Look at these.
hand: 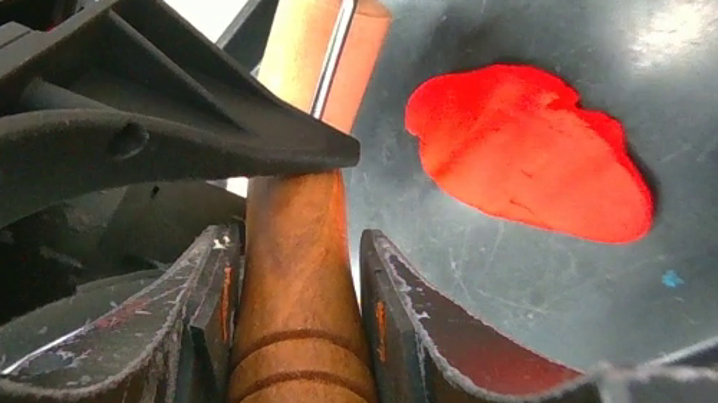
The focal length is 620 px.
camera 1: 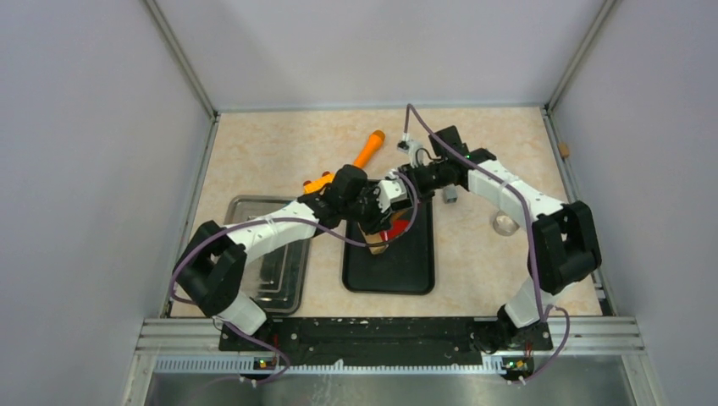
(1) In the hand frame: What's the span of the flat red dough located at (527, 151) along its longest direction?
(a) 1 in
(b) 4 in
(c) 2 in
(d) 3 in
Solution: (b) 4 in
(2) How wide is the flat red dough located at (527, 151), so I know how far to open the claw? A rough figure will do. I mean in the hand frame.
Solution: 2 in
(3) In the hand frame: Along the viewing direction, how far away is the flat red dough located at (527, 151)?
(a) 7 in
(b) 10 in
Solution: (b) 10 in
